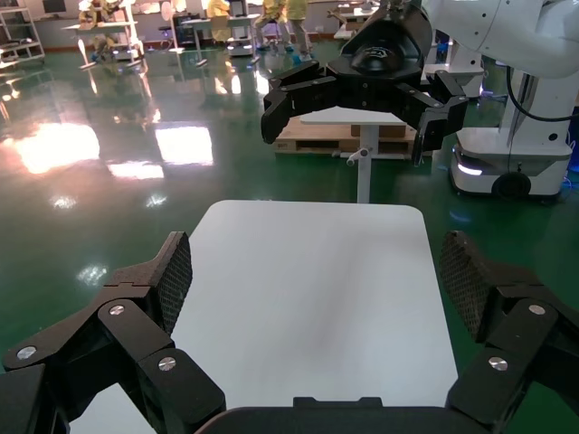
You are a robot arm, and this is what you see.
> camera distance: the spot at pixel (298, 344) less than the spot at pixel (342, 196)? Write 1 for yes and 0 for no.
1
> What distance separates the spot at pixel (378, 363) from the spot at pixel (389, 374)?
27 mm
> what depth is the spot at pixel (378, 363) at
654 mm
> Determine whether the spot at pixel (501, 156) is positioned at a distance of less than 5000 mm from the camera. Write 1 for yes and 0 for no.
1
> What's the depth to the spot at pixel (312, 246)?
922 mm
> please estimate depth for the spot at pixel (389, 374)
635 mm
